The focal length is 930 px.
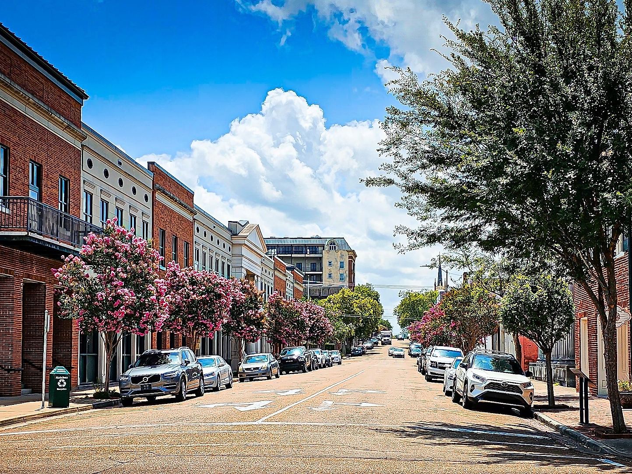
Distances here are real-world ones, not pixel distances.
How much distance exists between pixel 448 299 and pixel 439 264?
147ft

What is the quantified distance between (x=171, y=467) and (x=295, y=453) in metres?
2.25

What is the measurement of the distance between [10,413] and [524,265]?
503 inches

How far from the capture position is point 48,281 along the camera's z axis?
32633 millimetres

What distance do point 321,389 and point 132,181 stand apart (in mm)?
15743

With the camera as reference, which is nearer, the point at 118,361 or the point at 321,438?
the point at 321,438

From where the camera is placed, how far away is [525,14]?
17.8m

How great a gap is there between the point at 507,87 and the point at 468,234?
4.00m

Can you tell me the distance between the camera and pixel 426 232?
20.9 metres

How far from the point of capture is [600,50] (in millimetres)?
16666

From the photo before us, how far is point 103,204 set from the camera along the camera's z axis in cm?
3936

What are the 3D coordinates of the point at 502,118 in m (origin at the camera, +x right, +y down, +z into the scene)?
(3.41, -2.16, 17.15)

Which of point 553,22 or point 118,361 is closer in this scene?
point 553,22

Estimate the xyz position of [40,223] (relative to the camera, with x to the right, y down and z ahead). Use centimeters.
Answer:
(-876, -42, 2955)

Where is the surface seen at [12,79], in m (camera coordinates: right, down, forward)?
(-9.67, -5.00, 29.53)

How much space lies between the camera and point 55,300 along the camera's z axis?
33415mm

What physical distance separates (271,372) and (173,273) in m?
13.2

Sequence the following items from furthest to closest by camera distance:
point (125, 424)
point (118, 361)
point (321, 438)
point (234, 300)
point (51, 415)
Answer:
1. point (234, 300)
2. point (118, 361)
3. point (51, 415)
4. point (125, 424)
5. point (321, 438)

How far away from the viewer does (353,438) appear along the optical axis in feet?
53.5

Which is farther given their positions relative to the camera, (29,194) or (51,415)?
(29,194)

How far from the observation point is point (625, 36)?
16690 millimetres

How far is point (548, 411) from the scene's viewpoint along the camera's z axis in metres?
25.0

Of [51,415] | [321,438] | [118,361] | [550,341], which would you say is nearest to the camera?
[321,438]
